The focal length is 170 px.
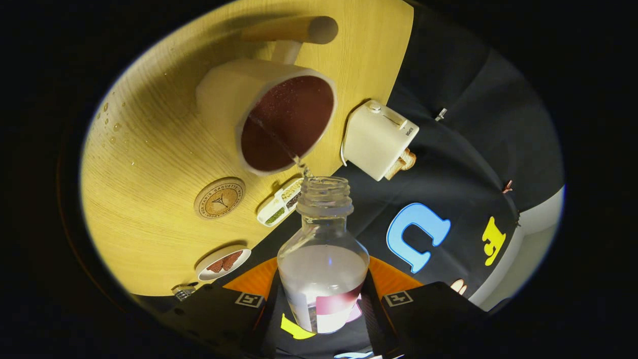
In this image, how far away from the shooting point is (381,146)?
1.185 ft

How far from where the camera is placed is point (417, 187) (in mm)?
665

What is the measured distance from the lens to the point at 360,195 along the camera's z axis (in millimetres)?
666

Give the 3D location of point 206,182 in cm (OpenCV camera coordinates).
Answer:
(-14.5, 0.3, 18.1)

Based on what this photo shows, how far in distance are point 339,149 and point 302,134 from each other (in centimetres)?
37.6

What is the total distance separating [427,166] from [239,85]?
858mm

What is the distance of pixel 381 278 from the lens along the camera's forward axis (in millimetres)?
84

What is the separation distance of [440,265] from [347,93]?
2.854 ft

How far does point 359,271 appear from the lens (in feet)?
0.28

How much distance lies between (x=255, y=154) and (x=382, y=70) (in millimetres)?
418

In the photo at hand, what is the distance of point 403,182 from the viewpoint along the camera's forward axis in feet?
2.22

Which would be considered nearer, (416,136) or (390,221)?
(390,221)

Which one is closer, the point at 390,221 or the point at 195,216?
the point at 195,216

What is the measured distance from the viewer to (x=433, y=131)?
0.75 meters

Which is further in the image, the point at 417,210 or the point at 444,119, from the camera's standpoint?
the point at 444,119

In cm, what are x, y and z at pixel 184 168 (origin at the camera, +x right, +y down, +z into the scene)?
(-14.9, -1.6, 13.8)

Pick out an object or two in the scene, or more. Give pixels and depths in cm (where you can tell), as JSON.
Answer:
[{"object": "cup", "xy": [281, 120]}, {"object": "tabletop", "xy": [148, 148]}, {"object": "tilted bottle", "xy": [323, 260], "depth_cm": 8.4}]

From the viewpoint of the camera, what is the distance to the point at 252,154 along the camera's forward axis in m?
0.11
